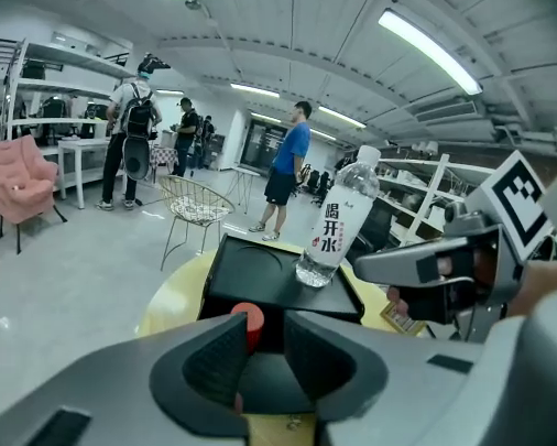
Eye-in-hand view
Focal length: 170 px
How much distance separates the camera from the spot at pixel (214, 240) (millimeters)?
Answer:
approx. 1667 millimeters
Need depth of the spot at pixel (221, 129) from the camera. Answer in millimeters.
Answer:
approx. 4459 millimeters
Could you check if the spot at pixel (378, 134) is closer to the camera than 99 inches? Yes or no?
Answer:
no
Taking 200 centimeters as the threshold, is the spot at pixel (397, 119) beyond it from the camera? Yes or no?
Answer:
yes
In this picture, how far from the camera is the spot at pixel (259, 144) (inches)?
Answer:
approx. 190.4 inches
